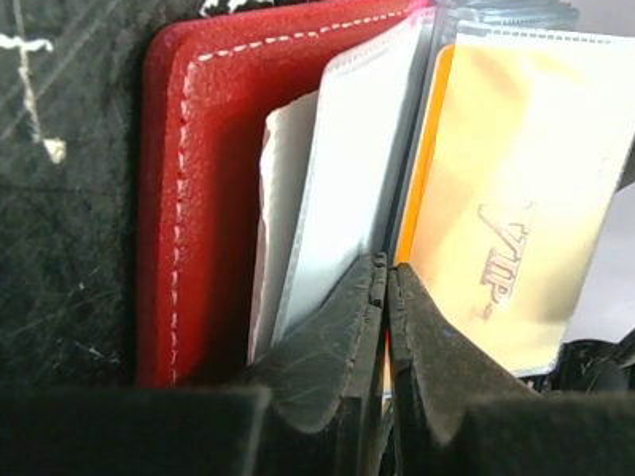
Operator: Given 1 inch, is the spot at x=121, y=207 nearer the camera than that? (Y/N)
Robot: N
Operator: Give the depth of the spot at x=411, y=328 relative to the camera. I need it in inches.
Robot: 4.0 inches
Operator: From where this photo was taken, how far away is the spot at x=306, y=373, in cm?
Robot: 8.6 centimeters
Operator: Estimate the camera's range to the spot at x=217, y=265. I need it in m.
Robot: 0.093 meters
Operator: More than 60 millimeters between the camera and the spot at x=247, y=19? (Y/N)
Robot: Y
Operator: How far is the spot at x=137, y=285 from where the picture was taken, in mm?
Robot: 83 millimeters
